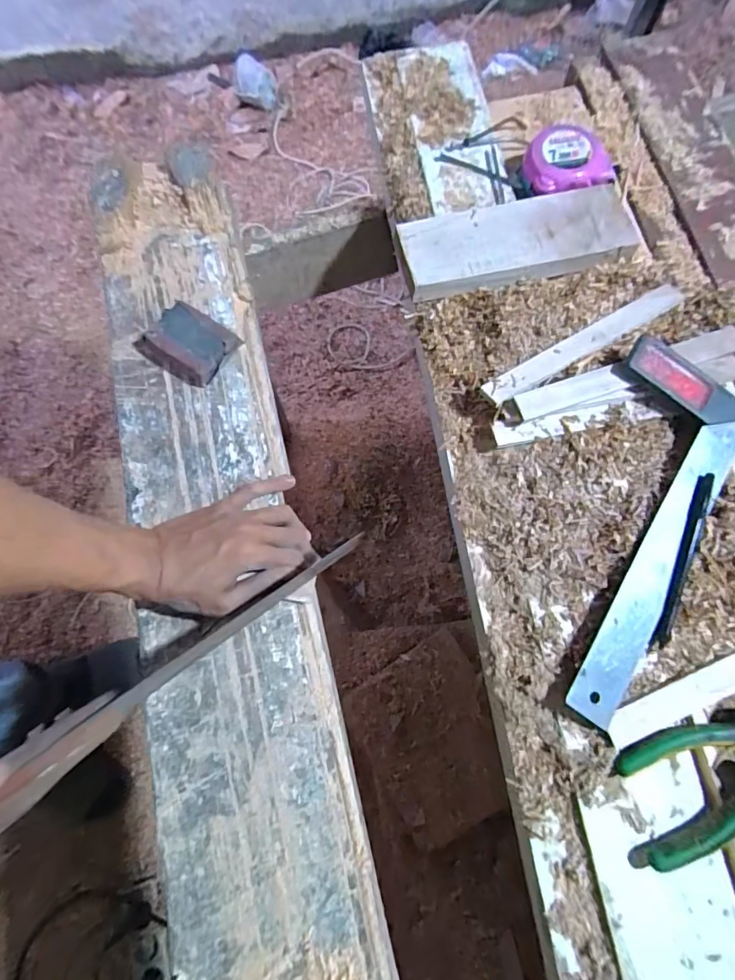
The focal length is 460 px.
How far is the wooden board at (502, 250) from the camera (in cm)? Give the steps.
Opposite edges: (403, 265), (634, 221)
Physical size ≈ 23.1 cm
Apparent size = sqrt((634 - 403)^2 + (265 - 221)^2) = 235 px
Distance from the camera = focal length * physical size / apparent size = 460 * 23.1 / 235 = 45.2 cm
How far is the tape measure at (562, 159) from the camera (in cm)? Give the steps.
Opposite edges: (521, 168), (614, 168)
Physical size ≈ 9.7 cm
Apparent size = 614 - 521 = 93 px
Distance from the camera = focal length * physical size / apparent size = 460 * 9.7 / 93 = 48.0 cm
